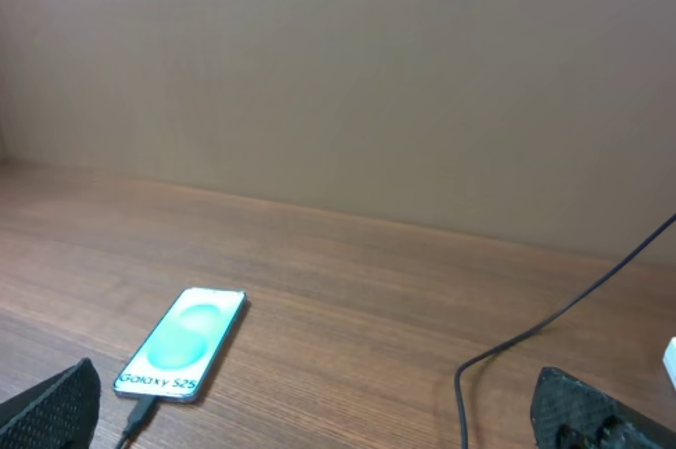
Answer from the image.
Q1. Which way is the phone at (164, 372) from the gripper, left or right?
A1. left

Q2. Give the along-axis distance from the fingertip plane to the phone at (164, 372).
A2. 20.4 cm

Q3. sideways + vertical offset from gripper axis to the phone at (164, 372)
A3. left by 12.3 cm / down by 18.6 cm

